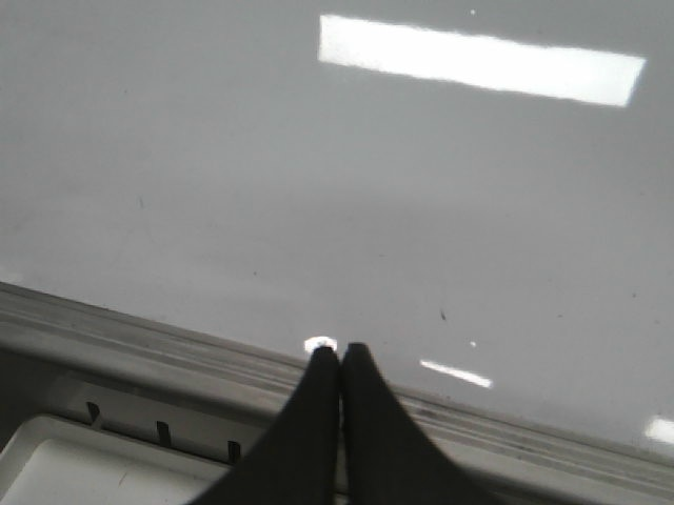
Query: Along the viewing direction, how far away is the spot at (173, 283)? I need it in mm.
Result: That's 171 mm.
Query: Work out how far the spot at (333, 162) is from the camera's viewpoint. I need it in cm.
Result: The camera is 17.2 cm from the spot at (333, 162).
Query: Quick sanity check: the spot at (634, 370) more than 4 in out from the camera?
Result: yes
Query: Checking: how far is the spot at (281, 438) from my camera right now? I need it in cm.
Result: 7.8 cm from the camera.
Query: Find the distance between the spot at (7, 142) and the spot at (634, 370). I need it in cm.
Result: It comes to 21.9 cm.
